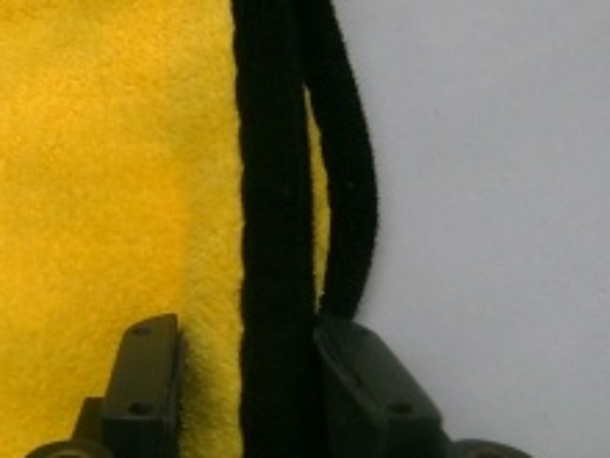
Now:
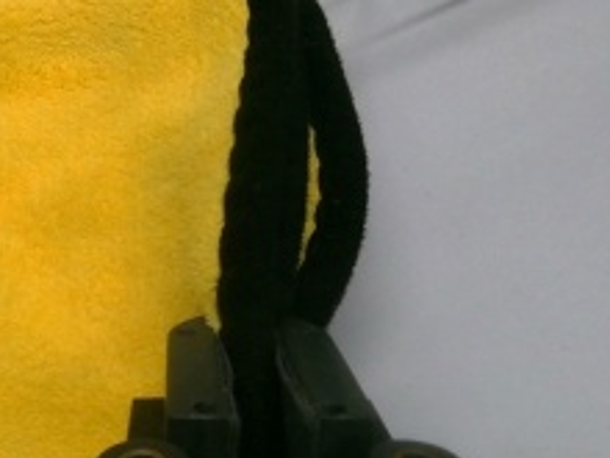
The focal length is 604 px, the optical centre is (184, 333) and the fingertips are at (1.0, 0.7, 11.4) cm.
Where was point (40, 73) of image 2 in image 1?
out of view
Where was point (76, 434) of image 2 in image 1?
[39, 419]
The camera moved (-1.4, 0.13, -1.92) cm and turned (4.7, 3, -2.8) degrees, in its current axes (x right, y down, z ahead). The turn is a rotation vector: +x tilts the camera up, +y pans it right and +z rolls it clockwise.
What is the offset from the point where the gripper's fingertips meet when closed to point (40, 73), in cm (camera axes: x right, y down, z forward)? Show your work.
Same point in image 1: out of view, so can't triangulate
Depth by eye ≈ 17.5 cm
Right of the camera = (x - centre x) * depth / focal length = (40 - 184) * 17.5 / 604 = -4.2 cm
Down from the camera = (y - centre y) * depth / focal length = (73 - 333) * 17.5 / 604 = -7.5 cm
Offset = (right, down, depth) - fingertips = (-4.2, -7.5, 17.5) - (1.0, 0.7, 11.4) = (-5.2, -8.2, 6.1) cm
If I closed now, would that point be between the fingertips? no
